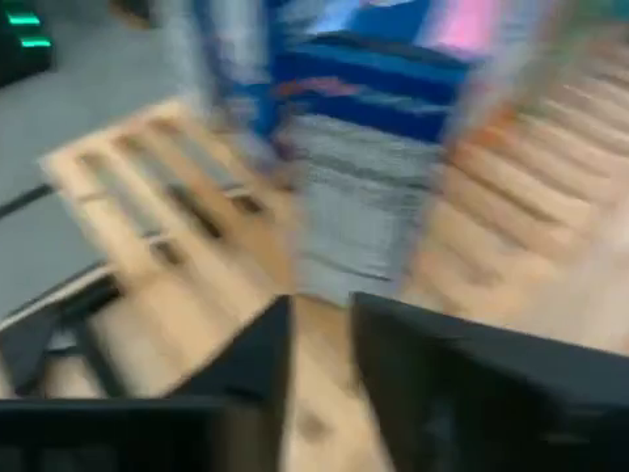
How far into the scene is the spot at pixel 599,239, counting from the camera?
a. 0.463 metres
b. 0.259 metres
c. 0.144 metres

a

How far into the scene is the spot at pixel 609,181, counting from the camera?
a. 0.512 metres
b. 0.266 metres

b

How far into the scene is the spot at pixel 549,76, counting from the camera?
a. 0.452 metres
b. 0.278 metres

b

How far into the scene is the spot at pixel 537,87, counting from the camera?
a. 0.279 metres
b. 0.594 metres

a

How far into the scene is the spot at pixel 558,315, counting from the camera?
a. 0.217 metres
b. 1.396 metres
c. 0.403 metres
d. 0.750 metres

c

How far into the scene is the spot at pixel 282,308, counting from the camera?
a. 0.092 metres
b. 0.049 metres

a

